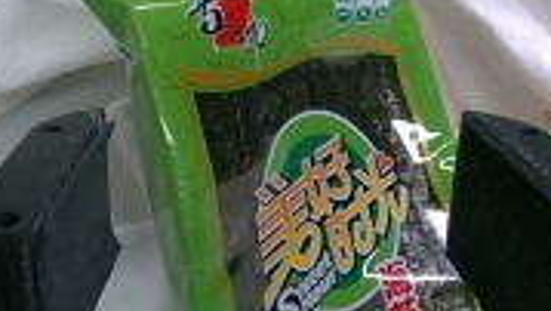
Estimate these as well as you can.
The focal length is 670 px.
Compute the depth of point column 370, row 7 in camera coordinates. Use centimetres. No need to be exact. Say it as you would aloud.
Eighteen centimetres
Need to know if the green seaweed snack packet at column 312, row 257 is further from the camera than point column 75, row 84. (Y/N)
N
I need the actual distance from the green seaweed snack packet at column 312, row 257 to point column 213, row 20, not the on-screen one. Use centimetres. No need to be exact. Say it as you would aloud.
Six centimetres
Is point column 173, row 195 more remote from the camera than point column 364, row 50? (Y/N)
N
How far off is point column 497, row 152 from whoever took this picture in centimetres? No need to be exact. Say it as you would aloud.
Ten centimetres
